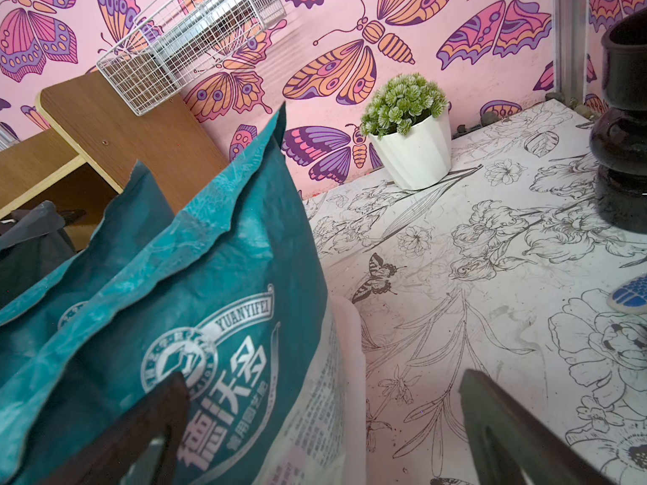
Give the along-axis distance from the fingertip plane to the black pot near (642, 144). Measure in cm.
19.8cm

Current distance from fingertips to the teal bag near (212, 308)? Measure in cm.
4.9cm

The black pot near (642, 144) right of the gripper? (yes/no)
yes

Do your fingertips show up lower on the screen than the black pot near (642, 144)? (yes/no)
yes

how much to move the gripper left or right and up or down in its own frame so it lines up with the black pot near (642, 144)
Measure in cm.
right by 28.3cm and up by 3.6cm

